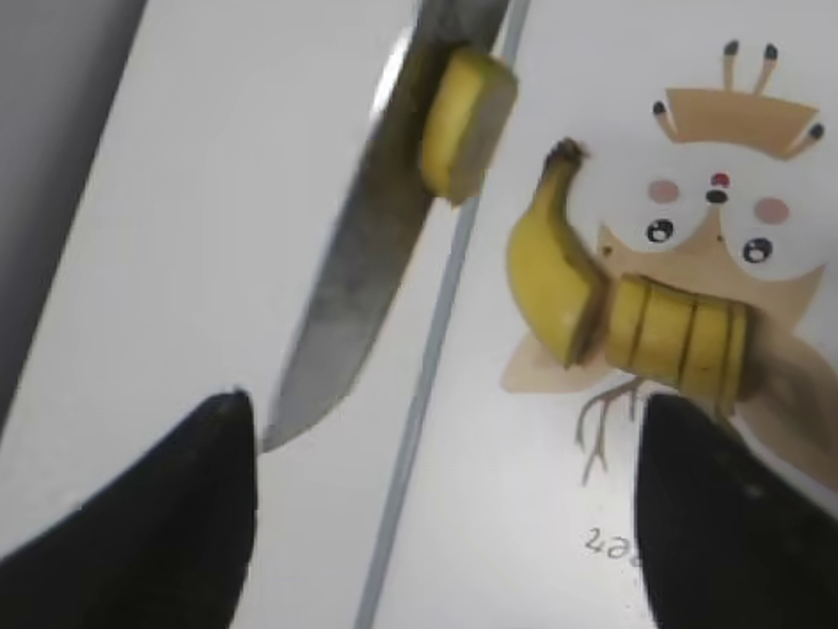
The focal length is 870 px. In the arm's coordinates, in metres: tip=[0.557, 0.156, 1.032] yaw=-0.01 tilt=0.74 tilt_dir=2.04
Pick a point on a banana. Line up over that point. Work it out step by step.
Banana: at (558, 285)
Spot straight below the gripper: (680, 476)
Offset right in the image: about -0.039 m
Offset up in the image: about 0.074 m
Image right, in the arm's axes = (cos(yaw), sin(yaw)) = (cos(-0.01), sin(-0.01)) = (1.000, -0.010)
Image up, in the arm's axes = (-sin(yaw), cos(yaw)) = (0.010, 1.000)
Move = offset right * image right + offset up * image up = -0.039 * (1.000, -0.010) + 0.074 * (0.010, 1.000) = (-0.038, 0.074) m
Target = tip + move = (0.557, 0.156) + (-0.038, 0.074) = (0.519, 0.230) m
Length of the move = sqrt((-0.038)^2 + 0.074^2) = 0.083 m
Lined up to begin with (within 0.02 m)? 0.083 >= 0.02, so no
